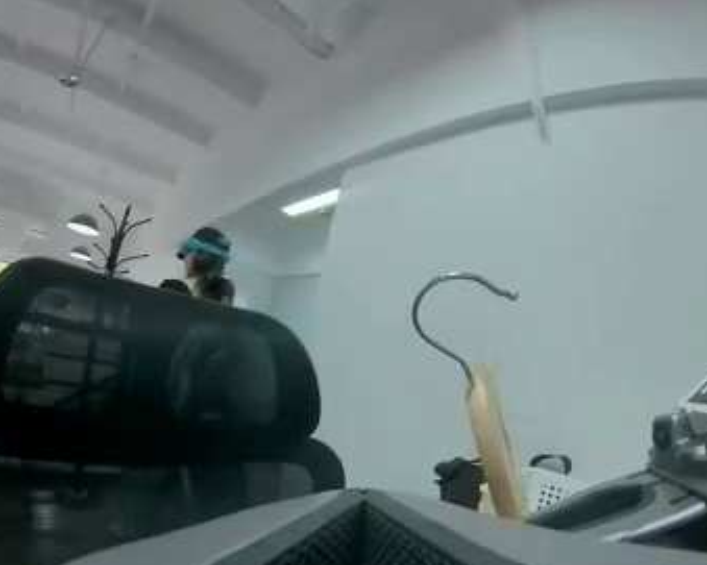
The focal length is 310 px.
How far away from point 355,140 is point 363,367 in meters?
1.222

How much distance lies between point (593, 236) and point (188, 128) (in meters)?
4.611

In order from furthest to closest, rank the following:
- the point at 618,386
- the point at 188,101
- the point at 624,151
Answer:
the point at 188,101 > the point at 624,151 > the point at 618,386

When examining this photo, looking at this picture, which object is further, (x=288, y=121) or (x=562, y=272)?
(x=288, y=121)

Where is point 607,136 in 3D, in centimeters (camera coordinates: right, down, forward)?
(84.3, -52.4, 86.4)

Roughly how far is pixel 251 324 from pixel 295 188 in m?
1.925

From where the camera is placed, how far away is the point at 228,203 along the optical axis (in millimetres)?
2779

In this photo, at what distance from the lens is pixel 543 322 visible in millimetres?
843

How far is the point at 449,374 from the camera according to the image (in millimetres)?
984

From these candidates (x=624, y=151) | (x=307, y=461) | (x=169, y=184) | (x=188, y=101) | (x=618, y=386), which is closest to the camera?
(x=307, y=461)

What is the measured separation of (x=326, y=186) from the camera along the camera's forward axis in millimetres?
2002

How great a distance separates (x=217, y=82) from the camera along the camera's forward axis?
291.3cm

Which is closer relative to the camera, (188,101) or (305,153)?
(305,153)

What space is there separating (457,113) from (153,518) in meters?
1.551

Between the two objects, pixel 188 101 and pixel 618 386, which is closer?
pixel 618 386

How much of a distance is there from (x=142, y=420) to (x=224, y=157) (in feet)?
12.276

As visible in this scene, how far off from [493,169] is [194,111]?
396.4 cm

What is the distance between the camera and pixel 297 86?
2614 millimetres

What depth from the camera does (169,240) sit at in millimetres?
4060

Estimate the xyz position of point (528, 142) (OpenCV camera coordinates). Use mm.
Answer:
(640, -537, 1060)

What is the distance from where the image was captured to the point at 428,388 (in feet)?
3.338

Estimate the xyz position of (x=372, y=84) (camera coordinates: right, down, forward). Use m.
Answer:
(0.105, -1.208, 1.802)

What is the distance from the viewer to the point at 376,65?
6.075 feet
